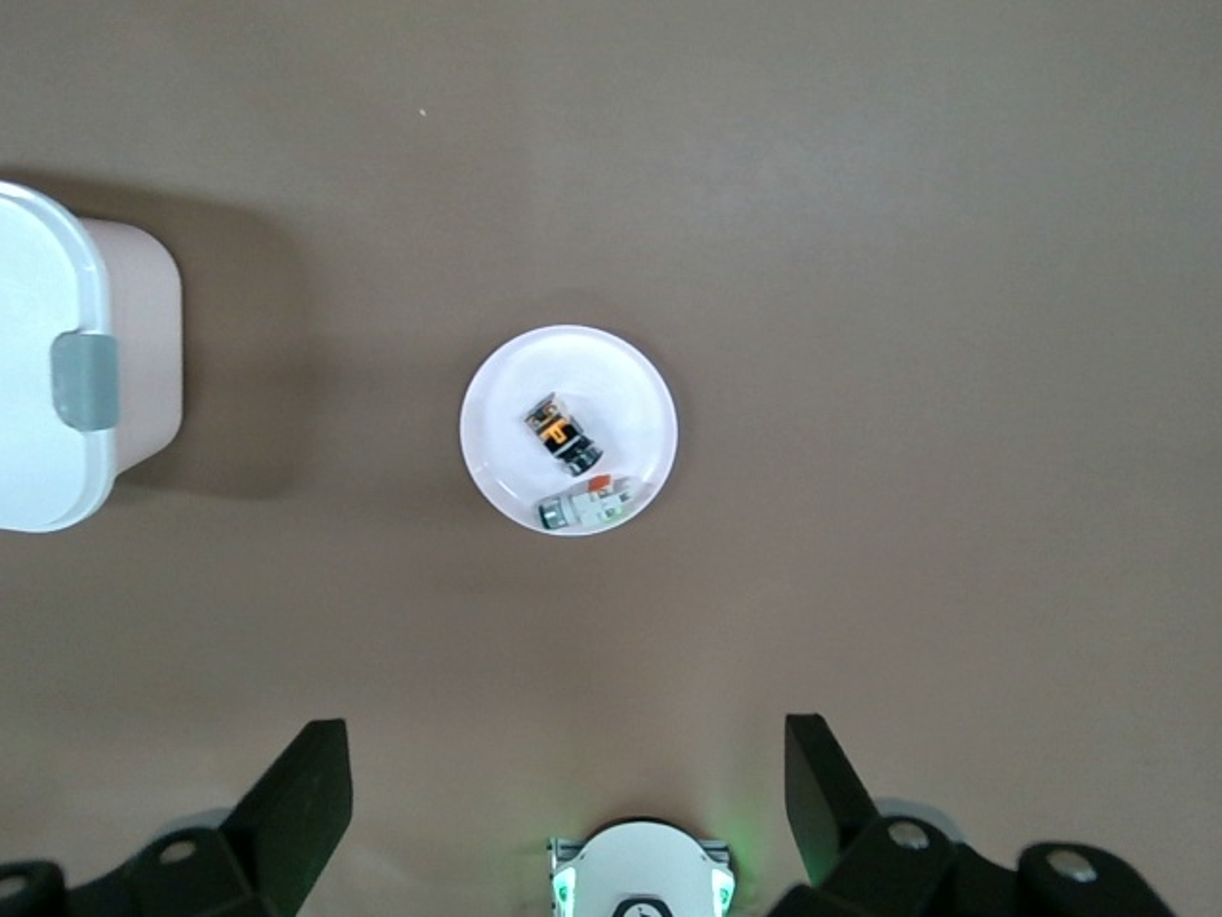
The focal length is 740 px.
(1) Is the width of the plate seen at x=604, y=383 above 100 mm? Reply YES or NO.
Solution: YES.
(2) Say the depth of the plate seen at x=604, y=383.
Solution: 628 mm.
